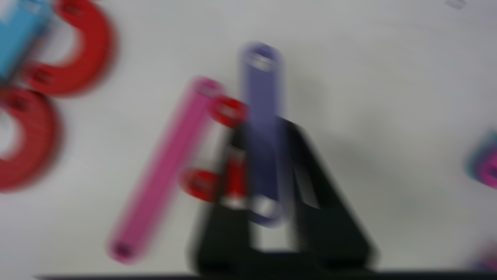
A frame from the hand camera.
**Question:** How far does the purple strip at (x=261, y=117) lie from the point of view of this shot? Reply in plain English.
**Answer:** I'd estimate 4.7 inches.

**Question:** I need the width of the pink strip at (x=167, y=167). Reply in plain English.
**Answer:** roughly 0.8 inches

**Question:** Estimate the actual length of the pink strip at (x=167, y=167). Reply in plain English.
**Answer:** About 5.1 inches.

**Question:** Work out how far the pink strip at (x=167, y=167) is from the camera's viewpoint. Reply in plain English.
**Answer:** About 6.4 inches from the camera.

